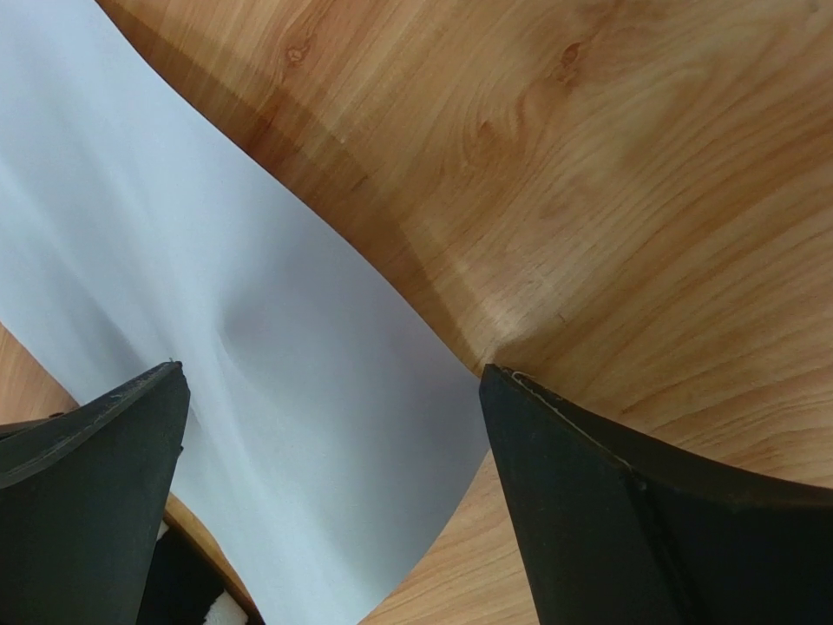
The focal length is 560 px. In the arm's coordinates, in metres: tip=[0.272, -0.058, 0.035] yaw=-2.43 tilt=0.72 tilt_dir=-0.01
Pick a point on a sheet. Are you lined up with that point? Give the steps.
Sheet: pixel (146, 257)
Where the gripper would land if lowered straight down: (382, 341)
Error right in the picture ≈ -0.106 m
Error up in the picture ≈ 0.008 m
Picture right, in the arm's axes = (cos(yaw), sin(yaw)) = (cos(-2.43), sin(-2.43)) = (-0.757, -0.653)
Picture up, in the arm's axes = (-sin(yaw), cos(yaw)) = (0.653, -0.757)
Move = error right · picture right + error up · picture up = -0.106 · (-0.757, -0.653) + 0.008 · (0.653, -0.757) = (0.085, 0.063) m
New position = tip + move = (0.272, -0.058) + (0.085, 0.063) = (0.357, 0.005) m
Length of the move = √(0.085² + 0.063²) = 0.106 m
Lined up (within 0.02 m)? 0.106 ≥ 0.02, so no
